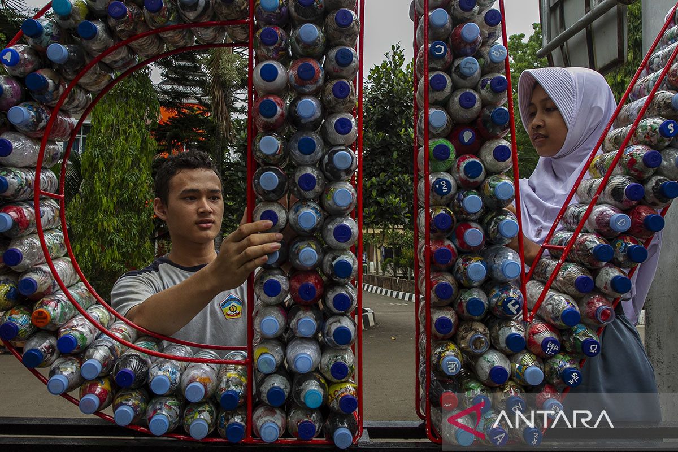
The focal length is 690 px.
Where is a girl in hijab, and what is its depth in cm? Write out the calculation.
Pixel: (544, 192)
Opposite edges: (547, 68), (628, 420)
Span in pixels = √((628 - 547)² + (420 - 68)²) = 361 px
Real span ≈ 89.9 cm
Distance from the camera = focal length × real span / span in pixels = 690 × 89.9 / 361 = 171.8 cm
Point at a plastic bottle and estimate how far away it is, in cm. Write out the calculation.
Pixel: (106, 350)
Opposite edges: (82, 377), (129, 325)
Span in pixels = √((129 - 82)² + (377 - 325)²) = 70 px
Real span ≈ 13.6 cm
Distance from the camera = focal length × real span / span in pixels = 690 × 13.6 / 70 = 134.1 cm
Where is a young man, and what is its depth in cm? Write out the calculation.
Pixel: (194, 261)
Opposite edges: (189, 339), (203, 152)
Span in pixels = √((203 - 189)² + (339 - 152)²) = 188 px
Real span ≈ 48.7 cm
Distance from the camera = focal length × real span / span in pixels = 690 × 48.7 / 188 = 178.7 cm
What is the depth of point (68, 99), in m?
1.461
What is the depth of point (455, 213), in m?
1.370
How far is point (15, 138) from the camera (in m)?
1.389
